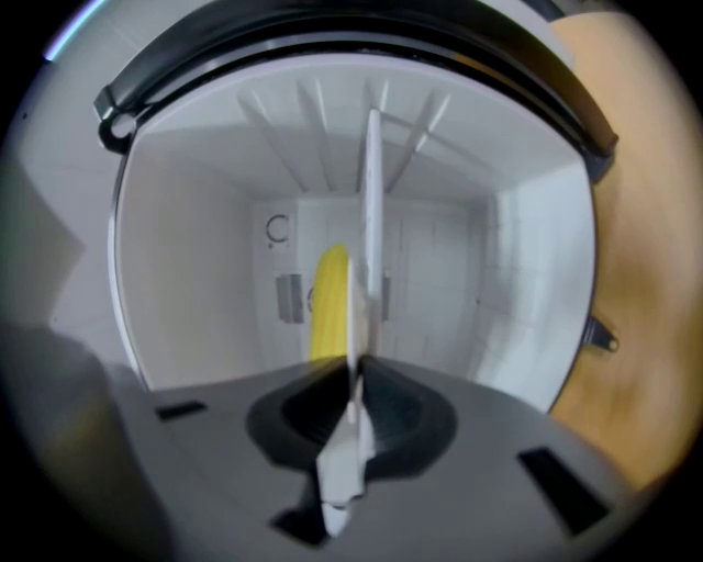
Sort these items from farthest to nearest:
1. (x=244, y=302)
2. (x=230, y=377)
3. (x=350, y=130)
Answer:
(x=244, y=302), (x=230, y=377), (x=350, y=130)

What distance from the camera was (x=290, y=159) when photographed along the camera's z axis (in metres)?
0.136

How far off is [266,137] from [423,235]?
0.801ft

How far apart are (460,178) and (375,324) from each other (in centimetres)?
19.4

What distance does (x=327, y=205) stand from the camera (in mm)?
245

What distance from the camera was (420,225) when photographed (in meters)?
0.252

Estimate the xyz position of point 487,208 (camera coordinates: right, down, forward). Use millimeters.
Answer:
(205, -108, 204)

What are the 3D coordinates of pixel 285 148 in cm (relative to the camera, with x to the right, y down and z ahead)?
(-6.1, -11.3, 11.7)

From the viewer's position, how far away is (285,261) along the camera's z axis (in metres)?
0.256

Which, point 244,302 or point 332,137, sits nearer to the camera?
point 332,137

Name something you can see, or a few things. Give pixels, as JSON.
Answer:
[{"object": "plate", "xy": [371, 198]}]

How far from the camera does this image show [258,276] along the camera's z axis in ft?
0.835

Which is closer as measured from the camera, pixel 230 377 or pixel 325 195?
pixel 230 377

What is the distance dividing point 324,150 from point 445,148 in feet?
0.353

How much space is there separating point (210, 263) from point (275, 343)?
179 millimetres

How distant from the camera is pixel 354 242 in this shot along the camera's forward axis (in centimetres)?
25.5

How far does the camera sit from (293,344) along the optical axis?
0.897 feet

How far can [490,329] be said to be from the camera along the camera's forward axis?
208mm
